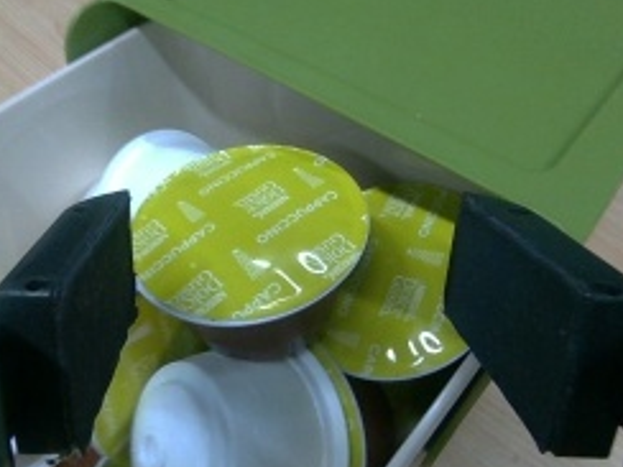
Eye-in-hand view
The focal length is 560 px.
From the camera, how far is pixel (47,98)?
152mm.

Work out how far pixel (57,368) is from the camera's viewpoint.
63mm.

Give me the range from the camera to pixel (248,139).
197mm.

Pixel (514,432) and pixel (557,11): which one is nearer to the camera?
Pixel (557,11).

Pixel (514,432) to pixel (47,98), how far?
197mm.

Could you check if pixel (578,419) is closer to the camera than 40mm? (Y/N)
N.

